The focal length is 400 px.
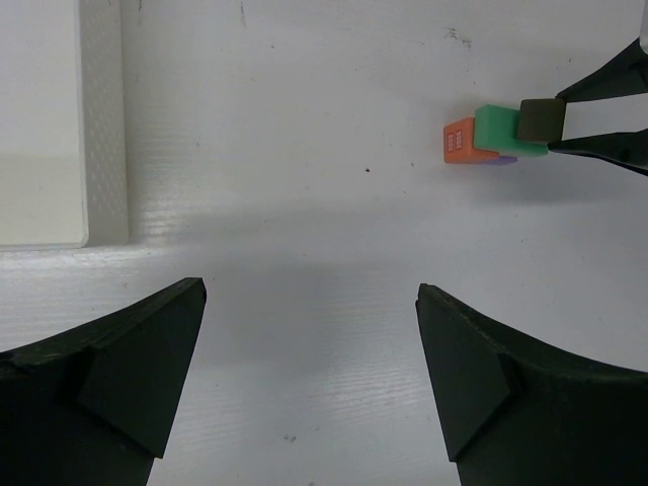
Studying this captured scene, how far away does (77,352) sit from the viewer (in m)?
0.078

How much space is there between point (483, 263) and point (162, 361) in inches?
11.16

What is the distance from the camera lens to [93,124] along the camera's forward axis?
0.166 meters

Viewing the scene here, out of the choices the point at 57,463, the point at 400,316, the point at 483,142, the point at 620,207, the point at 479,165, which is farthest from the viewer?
the point at 620,207

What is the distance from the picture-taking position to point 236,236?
26.8 cm

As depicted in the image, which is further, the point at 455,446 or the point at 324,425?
the point at 324,425

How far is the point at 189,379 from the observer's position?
260mm

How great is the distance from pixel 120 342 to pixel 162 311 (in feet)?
0.076

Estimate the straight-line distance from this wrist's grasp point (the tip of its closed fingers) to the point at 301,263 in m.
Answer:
0.134

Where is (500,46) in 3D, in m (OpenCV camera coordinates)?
(0.151, -0.171, 0.336)

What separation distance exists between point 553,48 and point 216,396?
15.93 inches

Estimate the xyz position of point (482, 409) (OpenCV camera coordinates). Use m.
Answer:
(0.035, 0.036, 0.088)

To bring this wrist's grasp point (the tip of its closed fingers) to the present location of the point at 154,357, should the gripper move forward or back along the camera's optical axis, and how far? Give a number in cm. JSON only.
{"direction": "back", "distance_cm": 4.0}

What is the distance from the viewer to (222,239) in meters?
0.265

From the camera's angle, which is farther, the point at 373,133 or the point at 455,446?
the point at 373,133

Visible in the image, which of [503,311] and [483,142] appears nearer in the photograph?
[483,142]

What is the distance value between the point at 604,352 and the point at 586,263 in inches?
3.55

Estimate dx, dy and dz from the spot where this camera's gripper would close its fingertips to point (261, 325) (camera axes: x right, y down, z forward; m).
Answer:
(-0.037, 0.038, 0.125)

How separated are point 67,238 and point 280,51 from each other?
0.185 m

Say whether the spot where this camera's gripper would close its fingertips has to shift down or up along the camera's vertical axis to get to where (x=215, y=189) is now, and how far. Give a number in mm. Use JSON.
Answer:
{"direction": "up", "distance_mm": 54}

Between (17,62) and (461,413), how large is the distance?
0.286 metres

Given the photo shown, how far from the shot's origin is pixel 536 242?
1.150 feet

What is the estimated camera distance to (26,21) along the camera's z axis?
0.226 m

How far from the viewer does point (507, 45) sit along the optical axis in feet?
1.109

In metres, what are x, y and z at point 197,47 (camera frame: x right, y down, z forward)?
(-0.083, -0.131, 0.259)

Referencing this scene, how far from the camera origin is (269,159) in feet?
0.902

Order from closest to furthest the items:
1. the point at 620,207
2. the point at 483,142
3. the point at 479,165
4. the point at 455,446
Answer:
the point at 455,446, the point at 483,142, the point at 479,165, the point at 620,207
